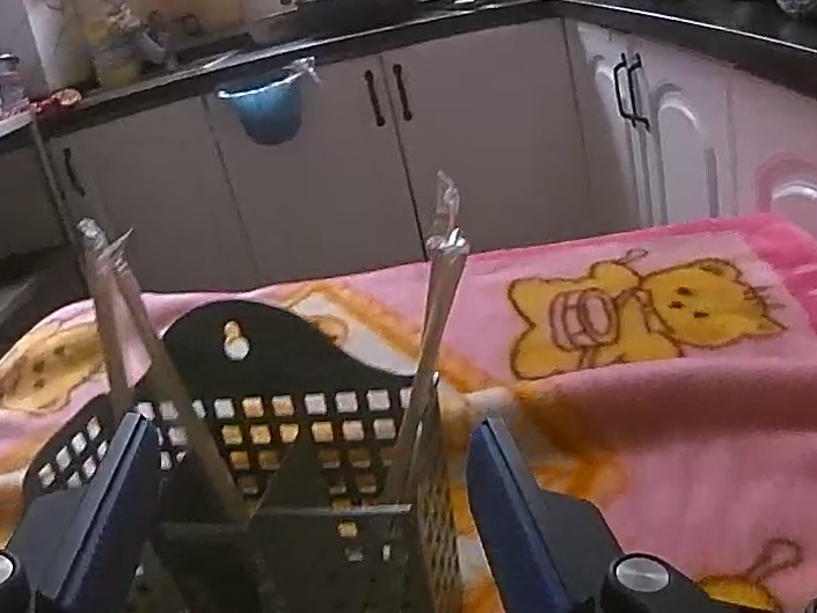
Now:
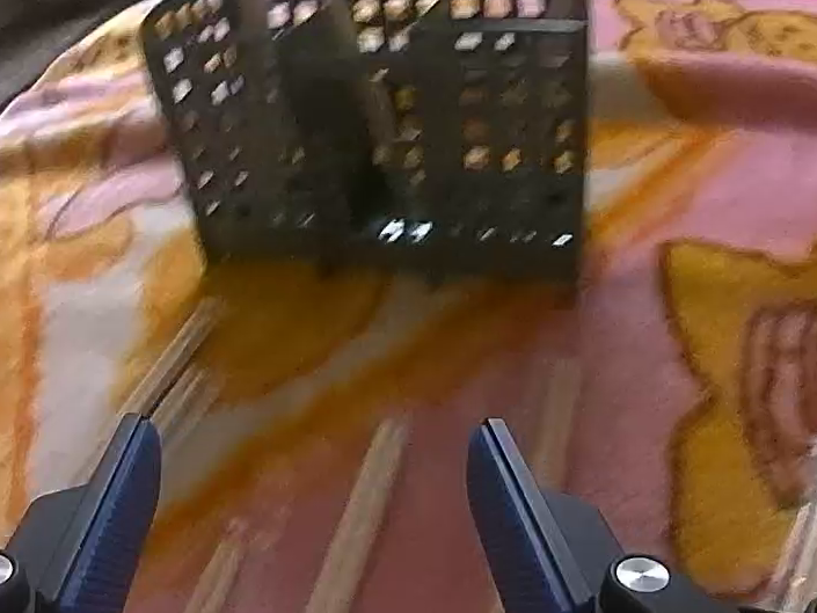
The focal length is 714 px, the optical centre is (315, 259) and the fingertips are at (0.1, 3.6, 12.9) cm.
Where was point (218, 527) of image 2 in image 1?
out of view
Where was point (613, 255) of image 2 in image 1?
out of view
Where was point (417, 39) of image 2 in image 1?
[261, 520]
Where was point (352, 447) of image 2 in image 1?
out of view
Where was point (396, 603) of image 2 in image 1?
out of view
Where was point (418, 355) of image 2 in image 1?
out of view
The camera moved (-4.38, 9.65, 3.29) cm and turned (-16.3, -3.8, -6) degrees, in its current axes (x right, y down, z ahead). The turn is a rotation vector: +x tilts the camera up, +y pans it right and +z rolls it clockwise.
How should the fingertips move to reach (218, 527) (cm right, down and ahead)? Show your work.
In image 1: out of view, so can't triangulate
Estimated depth ~ 21.5 cm
Right of the camera ~ -3.1 cm
Down from the camera ~ 8.6 cm
Offset = (right, down, depth) - fingertips = (-3.1, 8.6, 21.5) - (0.1, 3.6, 12.9) = (-3.2, 5.0, 8.6) cm
Between the fingers? no
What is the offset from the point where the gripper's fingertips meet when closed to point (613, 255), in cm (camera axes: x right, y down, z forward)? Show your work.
In image 1: out of view, so can't triangulate
Estimated depth ~ 28.3 cm
Right of the camera ~ 12.6 cm
Down from the camera ~ -0.2 cm
Offset = (right, down, depth) - fingertips = (12.6, -0.2, 28.3) - (0.1, 3.6, 12.9) = (12.5, -3.8, 15.4) cm
Between the fingers? no
